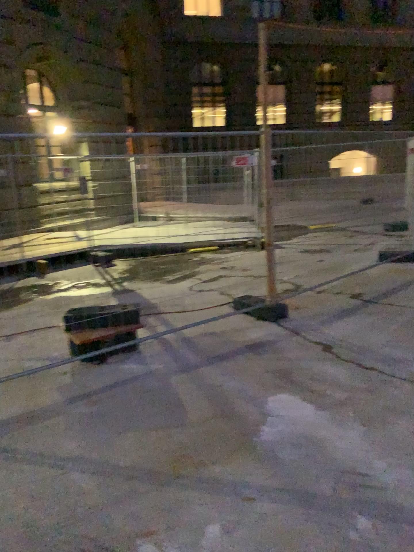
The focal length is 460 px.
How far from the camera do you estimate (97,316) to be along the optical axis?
423 cm

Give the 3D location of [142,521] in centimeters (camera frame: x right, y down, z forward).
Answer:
(-30, 118, 215)

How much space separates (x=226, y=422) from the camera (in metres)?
2.98

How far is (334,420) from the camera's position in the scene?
2.92 m

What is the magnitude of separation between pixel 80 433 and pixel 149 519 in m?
0.95

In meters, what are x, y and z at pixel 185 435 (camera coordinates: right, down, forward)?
(-0.13, 1.03, 2.85)

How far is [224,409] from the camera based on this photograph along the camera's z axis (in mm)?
3135

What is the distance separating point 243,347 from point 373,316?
1.52 meters

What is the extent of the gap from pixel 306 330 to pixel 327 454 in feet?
6.71

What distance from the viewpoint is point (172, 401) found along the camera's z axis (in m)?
3.29

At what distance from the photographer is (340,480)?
2.35m

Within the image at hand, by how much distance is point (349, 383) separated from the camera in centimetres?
339

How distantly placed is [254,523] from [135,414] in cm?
127

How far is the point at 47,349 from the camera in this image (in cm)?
429

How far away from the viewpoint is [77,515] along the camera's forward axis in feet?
7.27

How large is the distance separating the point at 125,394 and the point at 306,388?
4.41 ft

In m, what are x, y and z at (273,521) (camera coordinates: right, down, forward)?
(0.31, 1.16, 2.11)
